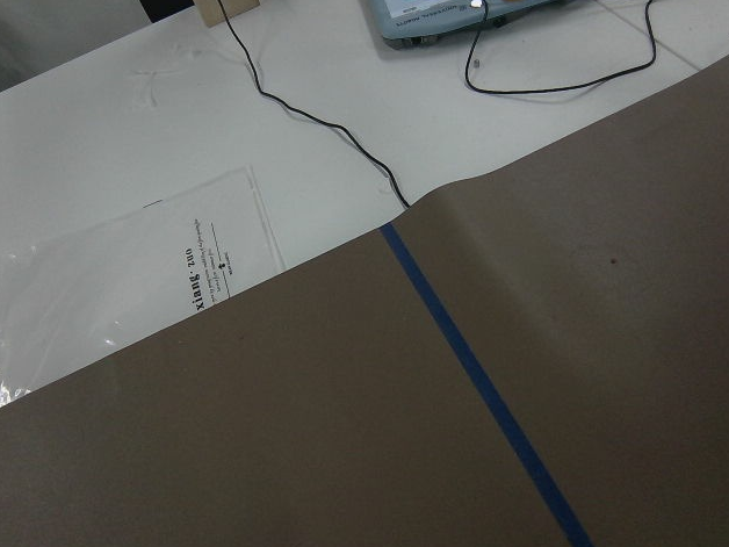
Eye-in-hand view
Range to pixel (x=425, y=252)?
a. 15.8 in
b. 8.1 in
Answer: a. 15.8 in
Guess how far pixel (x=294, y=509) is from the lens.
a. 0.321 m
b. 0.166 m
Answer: a. 0.321 m
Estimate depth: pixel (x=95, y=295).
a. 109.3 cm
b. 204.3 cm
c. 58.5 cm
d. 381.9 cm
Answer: c. 58.5 cm
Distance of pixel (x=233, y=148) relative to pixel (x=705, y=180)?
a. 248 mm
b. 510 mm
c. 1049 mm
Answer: b. 510 mm
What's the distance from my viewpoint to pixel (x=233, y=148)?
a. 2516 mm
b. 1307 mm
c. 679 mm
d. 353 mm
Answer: c. 679 mm
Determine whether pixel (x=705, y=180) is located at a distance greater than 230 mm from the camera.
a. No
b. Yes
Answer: b. Yes
